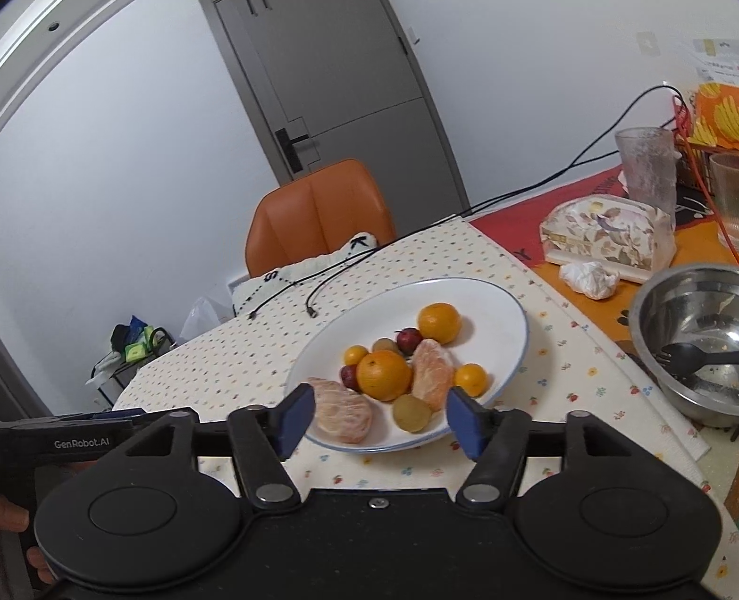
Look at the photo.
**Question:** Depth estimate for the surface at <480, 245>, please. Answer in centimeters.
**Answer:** 46.7 cm

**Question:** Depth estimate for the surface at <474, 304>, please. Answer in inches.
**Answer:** 12.2 in

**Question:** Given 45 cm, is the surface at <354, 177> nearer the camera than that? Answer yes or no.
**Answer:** no

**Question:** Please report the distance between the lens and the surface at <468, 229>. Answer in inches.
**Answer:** 20.9 in

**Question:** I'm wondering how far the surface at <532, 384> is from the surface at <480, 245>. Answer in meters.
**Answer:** 0.271 m

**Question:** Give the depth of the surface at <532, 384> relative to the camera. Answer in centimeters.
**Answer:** 23.6 cm

